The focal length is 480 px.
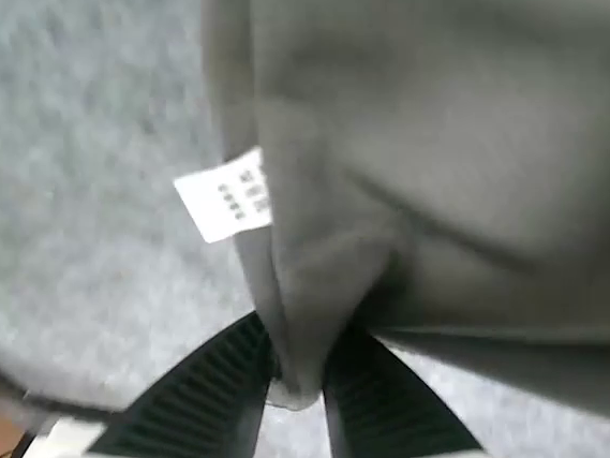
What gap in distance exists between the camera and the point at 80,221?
122mm

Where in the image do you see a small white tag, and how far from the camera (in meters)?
(226, 197), 0.106 meters

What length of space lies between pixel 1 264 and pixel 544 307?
0.144 meters

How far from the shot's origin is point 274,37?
7.4 cm

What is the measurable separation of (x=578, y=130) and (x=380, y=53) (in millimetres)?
35

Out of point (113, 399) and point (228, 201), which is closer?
point (228, 201)

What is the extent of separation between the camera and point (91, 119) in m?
0.099

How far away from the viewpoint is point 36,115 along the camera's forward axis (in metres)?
0.101

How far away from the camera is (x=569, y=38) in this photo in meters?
0.069

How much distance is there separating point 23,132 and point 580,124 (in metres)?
0.108

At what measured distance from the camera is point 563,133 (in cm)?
7.8

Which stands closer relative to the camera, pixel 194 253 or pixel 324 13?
pixel 324 13

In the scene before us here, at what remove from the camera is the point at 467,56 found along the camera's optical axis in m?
0.071

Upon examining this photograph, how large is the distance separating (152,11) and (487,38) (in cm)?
5.3

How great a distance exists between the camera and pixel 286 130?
8.6 cm

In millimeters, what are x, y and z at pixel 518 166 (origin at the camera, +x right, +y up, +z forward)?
(36, 11, 81)

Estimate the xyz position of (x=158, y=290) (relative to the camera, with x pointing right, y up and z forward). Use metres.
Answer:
(-0.041, -0.017, 0.137)

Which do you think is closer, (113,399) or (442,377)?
(442,377)
